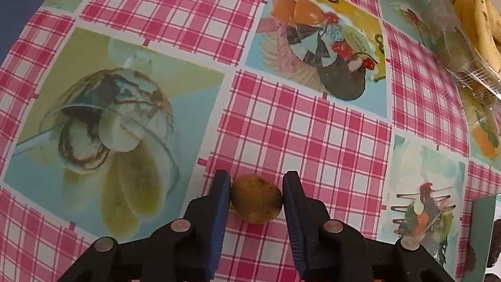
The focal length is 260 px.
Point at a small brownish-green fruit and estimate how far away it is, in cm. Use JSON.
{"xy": [256, 204], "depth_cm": 11.5}
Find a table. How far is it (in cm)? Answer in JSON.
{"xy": [183, 0], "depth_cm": 16.8}
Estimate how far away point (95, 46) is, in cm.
14.1
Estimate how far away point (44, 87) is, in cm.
12.2
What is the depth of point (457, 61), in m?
0.22
